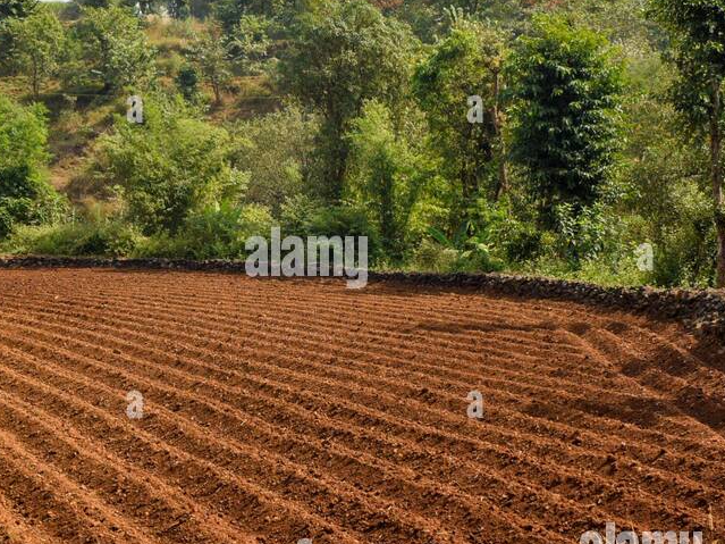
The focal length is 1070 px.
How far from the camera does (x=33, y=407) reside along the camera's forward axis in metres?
9.73

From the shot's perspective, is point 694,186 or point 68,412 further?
point 694,186

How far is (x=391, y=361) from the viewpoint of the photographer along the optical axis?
1143 cm

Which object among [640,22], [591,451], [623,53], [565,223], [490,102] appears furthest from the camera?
[640,22]

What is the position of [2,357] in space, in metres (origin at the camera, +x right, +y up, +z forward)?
(-4.15, -0.98, 12.14)

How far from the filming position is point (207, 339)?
43.3ft

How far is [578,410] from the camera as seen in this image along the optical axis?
9103 mm

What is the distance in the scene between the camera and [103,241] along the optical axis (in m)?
25.8

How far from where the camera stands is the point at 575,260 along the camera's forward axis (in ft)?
62.8

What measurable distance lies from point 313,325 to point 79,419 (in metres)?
5.24

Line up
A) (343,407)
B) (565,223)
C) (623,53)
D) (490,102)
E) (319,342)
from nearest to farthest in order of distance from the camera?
(343,407)
(319,342)
(565,223)
(490,102)
(623,53)

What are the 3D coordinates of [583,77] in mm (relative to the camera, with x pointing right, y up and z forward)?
(4014, 3524, 19898)

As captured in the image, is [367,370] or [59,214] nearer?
[367,370]

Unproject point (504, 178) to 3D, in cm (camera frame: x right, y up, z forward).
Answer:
(293, 192, 2251)

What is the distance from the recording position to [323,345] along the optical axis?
12.5 meters

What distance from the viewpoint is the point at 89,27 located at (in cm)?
4679

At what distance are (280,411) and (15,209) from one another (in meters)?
20.8

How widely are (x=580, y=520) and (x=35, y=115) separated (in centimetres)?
2607

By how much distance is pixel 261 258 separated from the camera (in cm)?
2366

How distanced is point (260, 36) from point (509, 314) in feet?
141

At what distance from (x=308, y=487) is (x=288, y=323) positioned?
7.09m

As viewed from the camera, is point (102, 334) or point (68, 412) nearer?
point (68, 412)

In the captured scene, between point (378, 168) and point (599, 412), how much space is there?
16.0m
